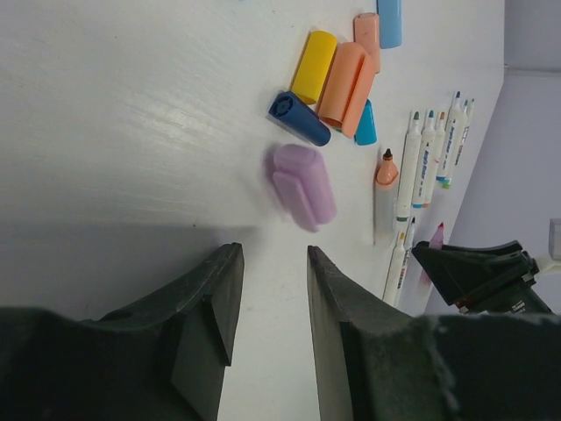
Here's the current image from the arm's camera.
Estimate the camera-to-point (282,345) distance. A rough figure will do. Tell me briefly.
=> The z-distance from the camera to point (282,345) is 0.23 meters.
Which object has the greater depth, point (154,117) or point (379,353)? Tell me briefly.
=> As for point (154,117) and point (379,353), the farther away is point (154,117).
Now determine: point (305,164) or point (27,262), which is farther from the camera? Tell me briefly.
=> Out of point (305,164) and point (27,262), the one further from the camera is point (305,164).
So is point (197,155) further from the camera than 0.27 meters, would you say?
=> no
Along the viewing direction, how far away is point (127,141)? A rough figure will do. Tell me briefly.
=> Relative to the camera, point (127,141) sits at a depth of 0.10 meters.
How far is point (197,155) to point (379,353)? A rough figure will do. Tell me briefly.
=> The actual distance between point (197,155) and point (379,353) is close to 0.10 meters.
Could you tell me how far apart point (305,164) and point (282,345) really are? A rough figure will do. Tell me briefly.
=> Point (282,345) lies at a distance from point (305,164) of about 0.14 meters.
